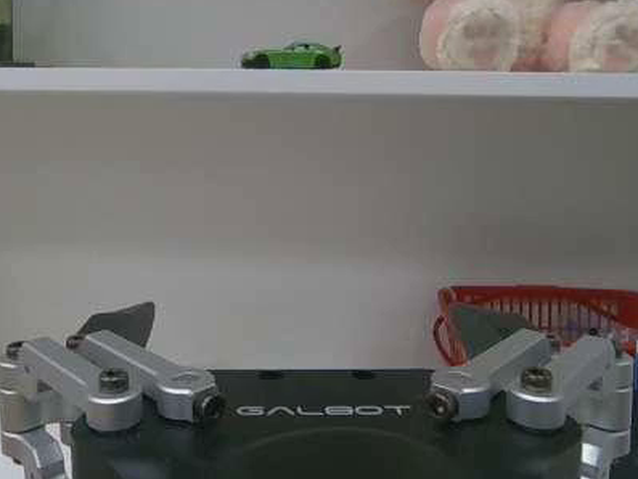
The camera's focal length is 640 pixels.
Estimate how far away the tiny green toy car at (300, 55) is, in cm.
52.0
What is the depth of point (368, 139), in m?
0.727
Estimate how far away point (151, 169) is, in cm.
74.9
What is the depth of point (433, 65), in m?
0.529
